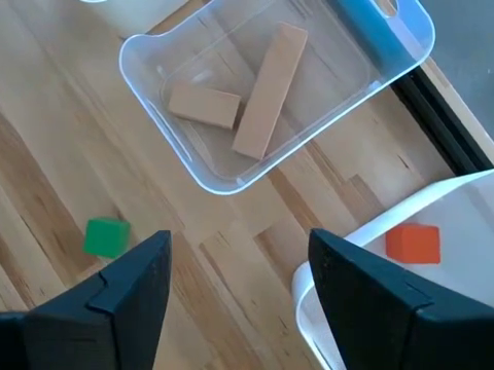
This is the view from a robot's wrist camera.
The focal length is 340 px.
From the camera's view, the green cube at pixel (108, 230) is not on which side of the plain block at pixel (282, 57): left or right? -> right
If y counts upward from the bottom of the image, does max(y of the green cube at pixel (108, 230), y of the plain block at pixel (282, 57)) equal the y of the green cube at pixel (108, 230)? -> no
Sweeping across the image from its left edge, which of the plain block at pixel (282, 57) or the green cube at pixel (108, 230) would the gripper draw level with first? -> the green cube
If the gripper ignored the item closer to the image's bottom edge, which of the green cube at pixel (108, 230) or the plain block at pixel (282, 57) would it pick? -> the plain block
